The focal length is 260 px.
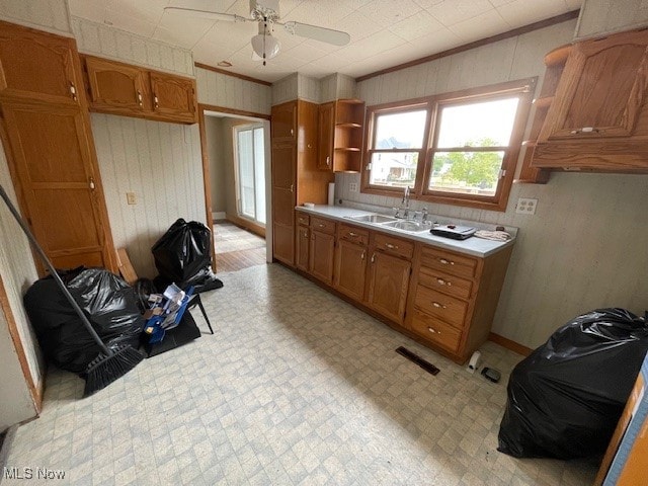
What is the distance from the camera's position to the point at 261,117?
3.34m

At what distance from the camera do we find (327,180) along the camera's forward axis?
11.6ft

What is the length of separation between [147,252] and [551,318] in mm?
3788

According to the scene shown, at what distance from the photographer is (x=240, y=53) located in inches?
96.1

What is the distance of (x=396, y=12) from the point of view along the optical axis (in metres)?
1.73

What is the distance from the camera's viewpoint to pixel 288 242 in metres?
3.53

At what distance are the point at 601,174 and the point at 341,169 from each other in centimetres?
221

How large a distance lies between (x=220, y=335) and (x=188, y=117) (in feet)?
6.70

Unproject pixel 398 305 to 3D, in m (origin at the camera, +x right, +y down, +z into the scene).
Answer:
(0.65, 0.54, 2.25)

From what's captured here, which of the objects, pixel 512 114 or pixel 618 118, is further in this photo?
pixel 512 114

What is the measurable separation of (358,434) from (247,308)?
159cm

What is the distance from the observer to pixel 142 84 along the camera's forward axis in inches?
88.0

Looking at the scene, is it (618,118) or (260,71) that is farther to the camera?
(260,71)

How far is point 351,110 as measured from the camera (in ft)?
10.1

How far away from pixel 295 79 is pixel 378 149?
1.25 meters

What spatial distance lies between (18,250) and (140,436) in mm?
1340

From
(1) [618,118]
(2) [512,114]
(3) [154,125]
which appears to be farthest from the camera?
(3) [154,125]

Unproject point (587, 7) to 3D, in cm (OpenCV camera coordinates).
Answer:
(136, -122, 134)

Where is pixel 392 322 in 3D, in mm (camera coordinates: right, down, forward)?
(626, 728, 2377)

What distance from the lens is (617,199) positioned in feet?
5.41

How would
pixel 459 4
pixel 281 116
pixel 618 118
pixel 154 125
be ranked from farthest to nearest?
1. pixel 281 116
2. pixel 154 125
3. pixel 459 4
4. pixel 618 118

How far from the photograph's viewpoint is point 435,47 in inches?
86.1

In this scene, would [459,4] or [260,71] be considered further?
[260,71]
